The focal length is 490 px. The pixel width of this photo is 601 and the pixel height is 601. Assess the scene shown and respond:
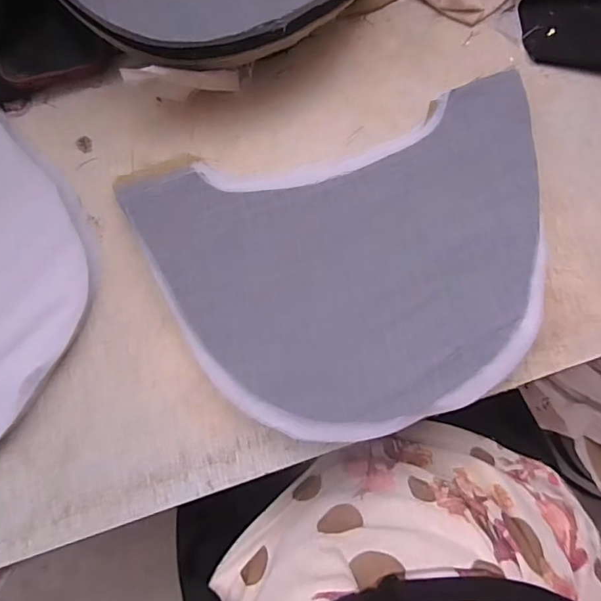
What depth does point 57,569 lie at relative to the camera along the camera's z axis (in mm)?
762

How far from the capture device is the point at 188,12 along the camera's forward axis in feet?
0.960

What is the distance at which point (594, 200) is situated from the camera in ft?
1.221

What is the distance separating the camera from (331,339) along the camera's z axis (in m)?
0.336

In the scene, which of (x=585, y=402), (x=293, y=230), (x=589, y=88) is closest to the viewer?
(x=293, y=230)

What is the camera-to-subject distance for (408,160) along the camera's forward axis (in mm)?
340

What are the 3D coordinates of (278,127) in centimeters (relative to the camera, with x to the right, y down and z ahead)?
(-1.7, -14.0, 37.2)

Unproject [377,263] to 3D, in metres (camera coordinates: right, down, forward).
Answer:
(0.053, -0.029, 0.338)

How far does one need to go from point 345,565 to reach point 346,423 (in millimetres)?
101

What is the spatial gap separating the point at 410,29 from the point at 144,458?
38.5cm

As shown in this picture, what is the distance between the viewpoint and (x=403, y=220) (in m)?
0.340

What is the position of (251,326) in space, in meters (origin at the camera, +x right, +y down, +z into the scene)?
(-0.033, 0.014, 0.337)

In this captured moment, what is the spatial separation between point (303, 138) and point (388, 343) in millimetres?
169

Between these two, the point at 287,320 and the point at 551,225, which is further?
the point at 551,225

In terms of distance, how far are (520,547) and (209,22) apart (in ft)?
1.373

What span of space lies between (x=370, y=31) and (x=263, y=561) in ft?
1.394

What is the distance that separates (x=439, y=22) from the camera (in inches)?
14.73

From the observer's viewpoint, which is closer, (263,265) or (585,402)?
(263,265)

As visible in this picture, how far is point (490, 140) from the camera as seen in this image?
0.343m

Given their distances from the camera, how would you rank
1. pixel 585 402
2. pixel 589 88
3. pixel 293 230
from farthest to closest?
pixel 585 402
pixel 589 88
pixel 293 230

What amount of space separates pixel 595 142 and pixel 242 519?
1.392ft

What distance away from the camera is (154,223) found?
335 millimetres
